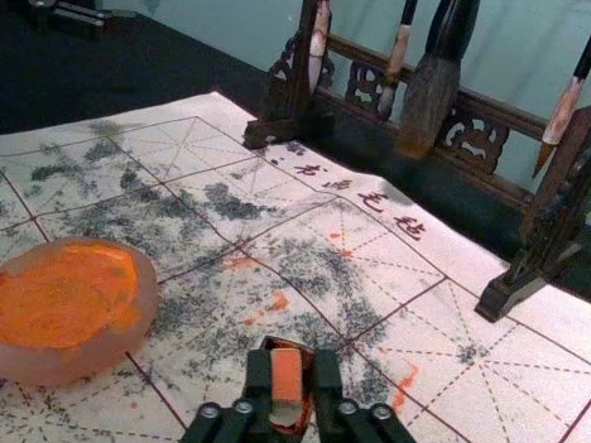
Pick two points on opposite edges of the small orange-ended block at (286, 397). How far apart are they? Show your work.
True size ~ 2.3 cm
Edge pixels: (286, 425), (287, 349)
Size in the image = sqrt((287 - 286)**2 + (425 - 349)**2) = 76 px
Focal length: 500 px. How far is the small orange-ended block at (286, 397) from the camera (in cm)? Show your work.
Distance from the camera = focal length * true size / size in the image = 500 * 2.3 / 76 = 15.1 cm
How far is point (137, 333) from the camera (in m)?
0.239
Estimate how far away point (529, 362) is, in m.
0.268
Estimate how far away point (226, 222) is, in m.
0.354
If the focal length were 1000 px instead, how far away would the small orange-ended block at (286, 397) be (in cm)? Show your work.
Distance from the camera = focal length * true size / size in the image = 1000 * 2.3 / 76 = 30.3 cm
